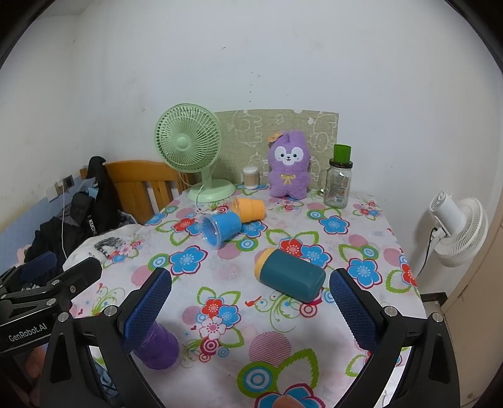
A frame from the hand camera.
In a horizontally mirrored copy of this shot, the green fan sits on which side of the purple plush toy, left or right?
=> right
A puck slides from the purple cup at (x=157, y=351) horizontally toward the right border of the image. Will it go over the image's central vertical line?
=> yes
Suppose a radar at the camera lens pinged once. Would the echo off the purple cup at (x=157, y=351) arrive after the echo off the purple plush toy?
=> no
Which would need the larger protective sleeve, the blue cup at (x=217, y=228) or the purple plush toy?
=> the purple plush toy
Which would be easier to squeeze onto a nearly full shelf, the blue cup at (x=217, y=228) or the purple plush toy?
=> the blue cup
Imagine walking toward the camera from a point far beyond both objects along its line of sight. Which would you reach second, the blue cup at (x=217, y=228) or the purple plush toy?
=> the blue cup
